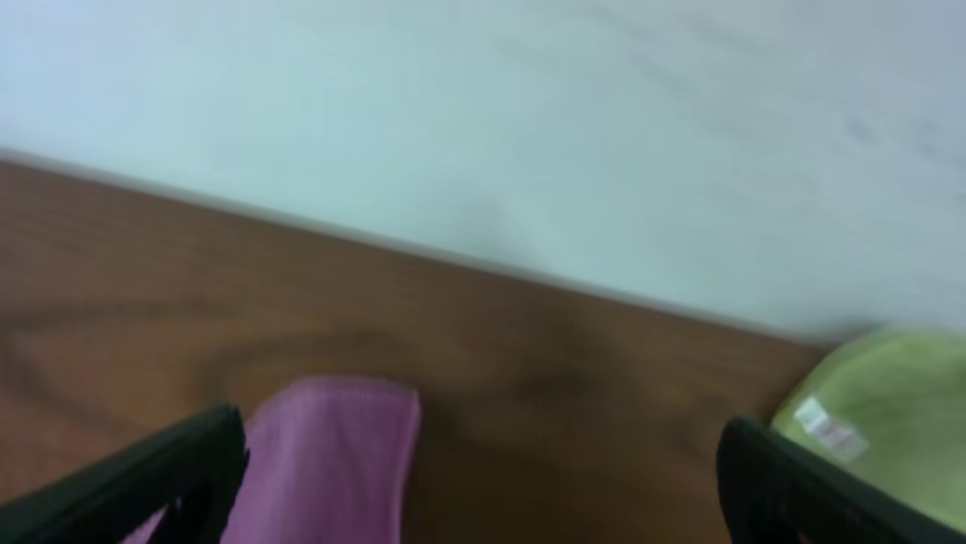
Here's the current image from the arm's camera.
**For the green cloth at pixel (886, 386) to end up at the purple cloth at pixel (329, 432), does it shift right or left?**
left

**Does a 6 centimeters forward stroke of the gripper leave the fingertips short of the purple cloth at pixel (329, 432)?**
yes

